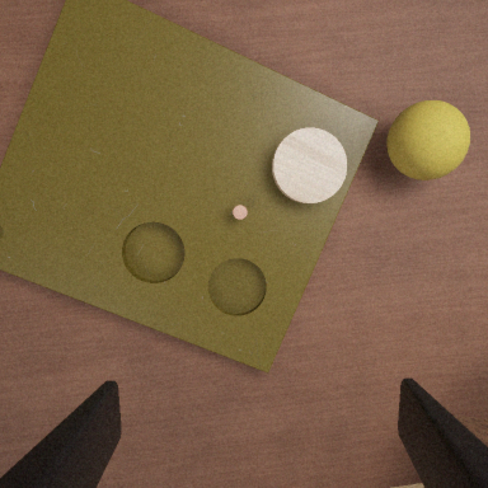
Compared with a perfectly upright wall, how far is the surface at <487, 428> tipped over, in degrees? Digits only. 0
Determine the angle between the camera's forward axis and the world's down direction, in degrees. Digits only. 6
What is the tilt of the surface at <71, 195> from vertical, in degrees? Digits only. 90
